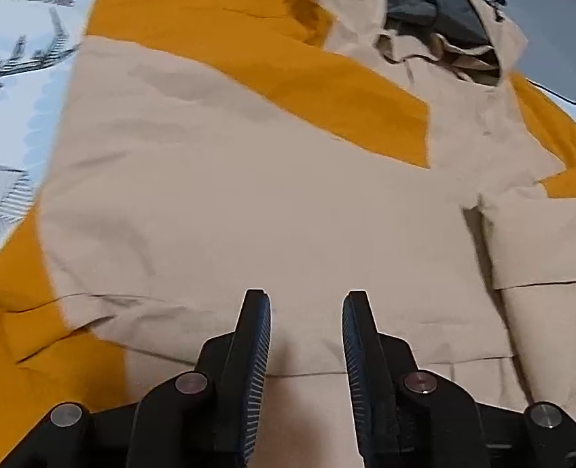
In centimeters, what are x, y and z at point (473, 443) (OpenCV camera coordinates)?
(3.2, 3.8, 6.2)

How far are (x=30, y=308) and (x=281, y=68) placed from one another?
216 millimetres

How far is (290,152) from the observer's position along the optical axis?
26.2cm

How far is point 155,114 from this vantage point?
23.0 cm

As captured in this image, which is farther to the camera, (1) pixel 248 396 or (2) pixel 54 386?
(2) pixel 54 386

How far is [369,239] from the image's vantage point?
0.259m

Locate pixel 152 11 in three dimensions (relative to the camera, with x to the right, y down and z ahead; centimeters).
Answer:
(-10.0, -15.7, 25.8)

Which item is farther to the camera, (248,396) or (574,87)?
(574,87)

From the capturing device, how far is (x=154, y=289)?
0.201 meters

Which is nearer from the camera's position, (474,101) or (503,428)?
(503,428)

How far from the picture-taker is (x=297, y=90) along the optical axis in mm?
273

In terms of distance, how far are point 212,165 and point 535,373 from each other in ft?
0.883

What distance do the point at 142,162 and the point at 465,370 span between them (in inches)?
9.45

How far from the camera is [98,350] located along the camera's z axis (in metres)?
0.197

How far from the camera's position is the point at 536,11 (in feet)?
1.829

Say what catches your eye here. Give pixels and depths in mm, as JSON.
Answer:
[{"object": "jacket", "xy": [270, 202], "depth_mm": 243}]

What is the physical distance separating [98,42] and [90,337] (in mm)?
187

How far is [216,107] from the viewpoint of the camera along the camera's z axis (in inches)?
9.82
